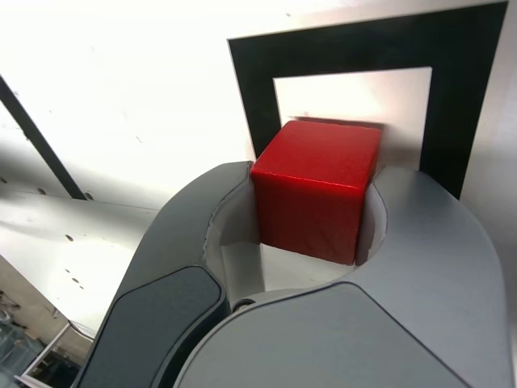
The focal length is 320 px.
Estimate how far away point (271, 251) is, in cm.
21.4
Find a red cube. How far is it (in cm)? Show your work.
Pixel: (315, 194)
Edges: (250, 168), (365, 195)
Apparent size = √((365 - 250)² + (195 - 168)²) = 118 px
Physical size ≈ 3.8 cm
Distance = focal length · physical size / apparent size = 320 · 3.8 / 118 = 10.3 cm
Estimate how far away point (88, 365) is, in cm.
6.0
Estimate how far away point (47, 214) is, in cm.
31.9
